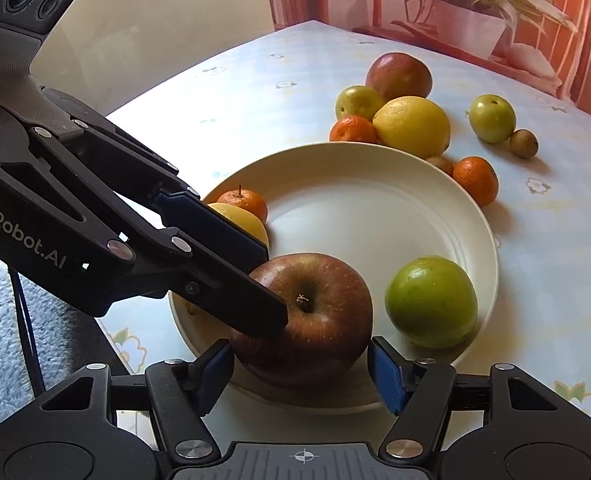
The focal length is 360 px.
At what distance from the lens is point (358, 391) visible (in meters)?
0.16

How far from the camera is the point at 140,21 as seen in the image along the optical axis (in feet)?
2.85

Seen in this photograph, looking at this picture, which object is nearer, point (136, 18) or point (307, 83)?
point (307, 83)

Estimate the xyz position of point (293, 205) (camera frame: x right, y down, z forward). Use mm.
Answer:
(-2, -25, 263)

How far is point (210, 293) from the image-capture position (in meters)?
0.11

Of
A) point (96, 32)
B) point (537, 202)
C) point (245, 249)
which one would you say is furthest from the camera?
point (96, 32)

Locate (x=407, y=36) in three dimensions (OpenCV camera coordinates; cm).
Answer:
(21.6, -40.3, 59.3)

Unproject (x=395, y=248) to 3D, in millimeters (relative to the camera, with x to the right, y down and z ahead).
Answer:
(64, 5, 225)

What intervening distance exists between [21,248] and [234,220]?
0.450 feet

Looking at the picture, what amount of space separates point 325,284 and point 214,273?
44 mm

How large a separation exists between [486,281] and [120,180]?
0.20 meters

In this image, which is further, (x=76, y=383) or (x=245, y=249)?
(x=245, y=249)

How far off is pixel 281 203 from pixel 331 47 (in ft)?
1.21

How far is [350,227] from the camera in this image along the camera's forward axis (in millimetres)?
243

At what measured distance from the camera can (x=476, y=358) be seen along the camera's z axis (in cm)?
17.3

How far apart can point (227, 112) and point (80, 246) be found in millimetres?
352

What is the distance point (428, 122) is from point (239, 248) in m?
0.18

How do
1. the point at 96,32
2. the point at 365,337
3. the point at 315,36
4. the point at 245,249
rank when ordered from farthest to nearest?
the point at 96,32 > the point at 315,36 > the point at 245,249 > the point at 365,337

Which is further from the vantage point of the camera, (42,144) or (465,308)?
(465,308)

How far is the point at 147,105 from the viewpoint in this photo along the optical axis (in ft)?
1.47

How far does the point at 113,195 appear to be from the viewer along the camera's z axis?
9.5cm

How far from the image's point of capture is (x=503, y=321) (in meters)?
0.18

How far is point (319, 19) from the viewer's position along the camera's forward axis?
0.70 metres
